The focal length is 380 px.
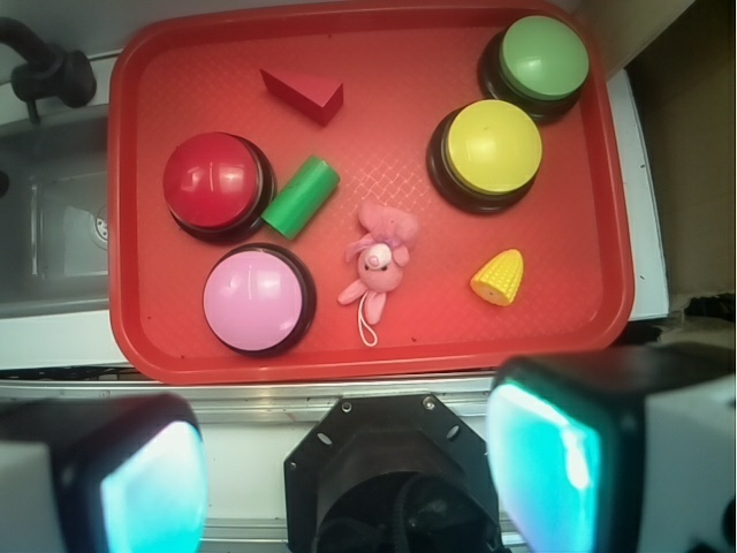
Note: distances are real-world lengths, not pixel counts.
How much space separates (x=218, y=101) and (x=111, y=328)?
20.0 centimetres

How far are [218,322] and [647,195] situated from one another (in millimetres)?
358

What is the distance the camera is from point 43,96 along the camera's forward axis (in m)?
0.287

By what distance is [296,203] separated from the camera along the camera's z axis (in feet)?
0.881

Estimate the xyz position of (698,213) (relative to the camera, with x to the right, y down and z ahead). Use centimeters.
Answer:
(26.9, -5.3, 26.8)

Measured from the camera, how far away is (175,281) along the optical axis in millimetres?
292

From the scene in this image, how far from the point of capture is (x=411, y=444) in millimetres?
235

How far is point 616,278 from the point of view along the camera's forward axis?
0.920 ft

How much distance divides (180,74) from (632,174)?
387 mm

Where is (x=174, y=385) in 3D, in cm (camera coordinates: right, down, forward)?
(-13.2, 7.8, 28.2)

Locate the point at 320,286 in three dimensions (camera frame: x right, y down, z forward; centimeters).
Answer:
(-2.2, 0.3, 29.1)

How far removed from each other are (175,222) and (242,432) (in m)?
0.170

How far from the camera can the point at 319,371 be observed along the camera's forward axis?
27.7 centimetres

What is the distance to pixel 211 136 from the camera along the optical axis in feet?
0.884

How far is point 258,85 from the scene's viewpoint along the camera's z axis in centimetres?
30.3

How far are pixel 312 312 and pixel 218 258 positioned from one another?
3.39 inches

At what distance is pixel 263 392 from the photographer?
28.1cm

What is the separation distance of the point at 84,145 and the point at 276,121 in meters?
0.164
